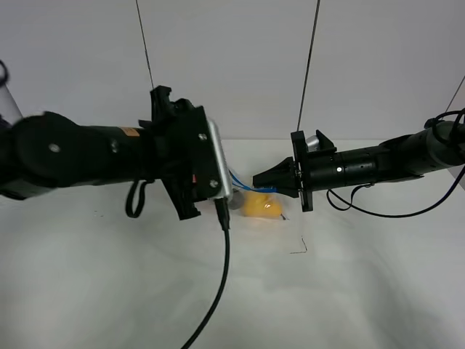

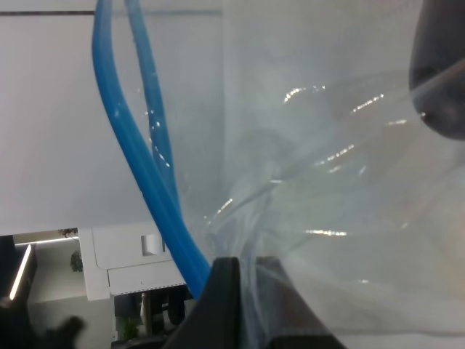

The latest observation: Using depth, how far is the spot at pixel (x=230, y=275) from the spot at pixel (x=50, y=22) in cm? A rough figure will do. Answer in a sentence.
A straight line from the spot at pixel (x=230, y=275) to the spot at pixel (x=50, y=22) would be 65 centimeters long.
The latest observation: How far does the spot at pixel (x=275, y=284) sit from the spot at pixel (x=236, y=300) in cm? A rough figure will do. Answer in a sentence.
In the real scene, the spot at pixel (x=236, y=300) and the spot at pixel (x=275, y=284) are separated by 1 centimeter, point to point.
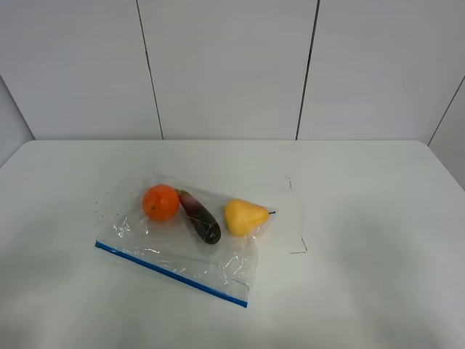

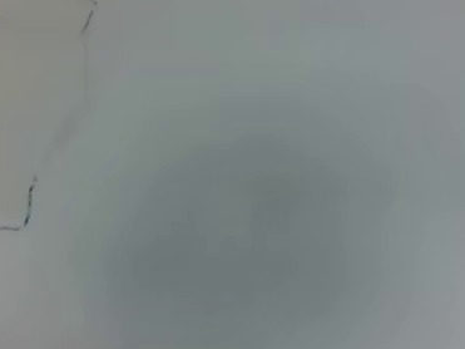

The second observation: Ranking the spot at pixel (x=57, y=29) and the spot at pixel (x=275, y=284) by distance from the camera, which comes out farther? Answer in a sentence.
Between the spot at pixel (x=57, y=29) and the spot at pixel (x=275, y=284), the one lying at greater depth is the spot at pixel (x=57, y=29).
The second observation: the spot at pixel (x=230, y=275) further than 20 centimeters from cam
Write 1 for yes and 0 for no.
0
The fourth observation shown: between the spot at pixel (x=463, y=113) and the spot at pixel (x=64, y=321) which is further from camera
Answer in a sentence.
Checking the spot at pixel (x=463, y=113) against the spot at pixel (x=64, y=321), the farther from the camera turns out to be the spot at pixel (x=463, y=113).
